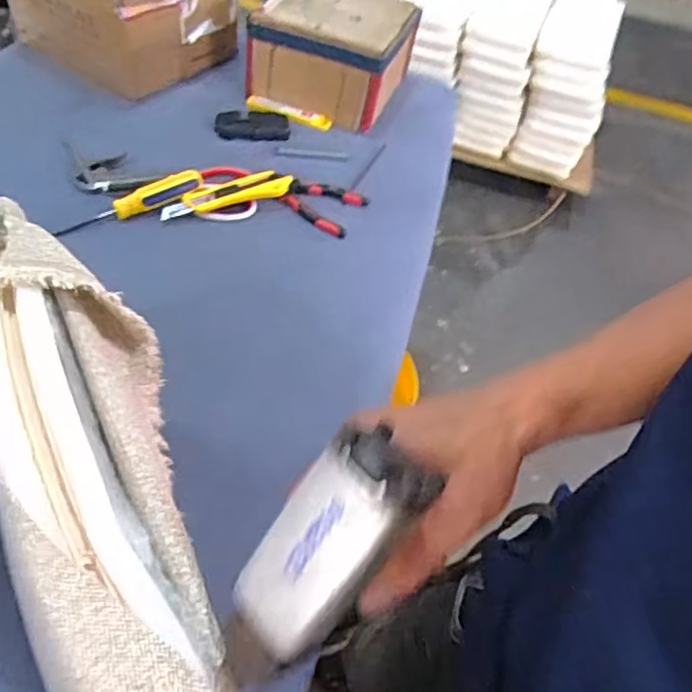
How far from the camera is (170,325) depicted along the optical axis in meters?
0.74

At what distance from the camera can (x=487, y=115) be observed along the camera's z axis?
6.621ft

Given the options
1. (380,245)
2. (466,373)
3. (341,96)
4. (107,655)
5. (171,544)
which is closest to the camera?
(107,655)

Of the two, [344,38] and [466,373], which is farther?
[466,373]

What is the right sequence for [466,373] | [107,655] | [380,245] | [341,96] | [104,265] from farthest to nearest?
[466,373]
[341,96]
[380,245]
[104,265]
[107,655]

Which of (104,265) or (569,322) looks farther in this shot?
(569,322)

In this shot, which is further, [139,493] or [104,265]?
[104,265]

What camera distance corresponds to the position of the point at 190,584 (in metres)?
0.34

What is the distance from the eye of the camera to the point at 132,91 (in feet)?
3.25

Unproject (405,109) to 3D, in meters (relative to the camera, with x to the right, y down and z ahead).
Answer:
(0.096, -0.383, 1.018)

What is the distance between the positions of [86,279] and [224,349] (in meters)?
0.34

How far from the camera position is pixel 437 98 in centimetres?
107.5

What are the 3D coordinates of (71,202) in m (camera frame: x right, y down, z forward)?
(-0.344, -0.180, 0.770)

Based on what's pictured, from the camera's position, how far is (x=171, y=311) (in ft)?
2.44

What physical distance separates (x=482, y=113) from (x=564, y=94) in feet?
0.81

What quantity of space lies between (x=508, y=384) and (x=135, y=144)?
2.353 ft

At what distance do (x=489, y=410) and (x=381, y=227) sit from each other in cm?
56.9

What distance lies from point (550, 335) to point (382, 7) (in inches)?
49.50

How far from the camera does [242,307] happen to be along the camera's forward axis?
77.3 cm

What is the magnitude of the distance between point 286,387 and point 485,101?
156.4cm

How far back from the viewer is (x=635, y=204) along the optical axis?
2260mm

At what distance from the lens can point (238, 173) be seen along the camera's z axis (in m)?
0.83

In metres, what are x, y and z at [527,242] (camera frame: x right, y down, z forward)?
(0.582, -0.336, 2.083)
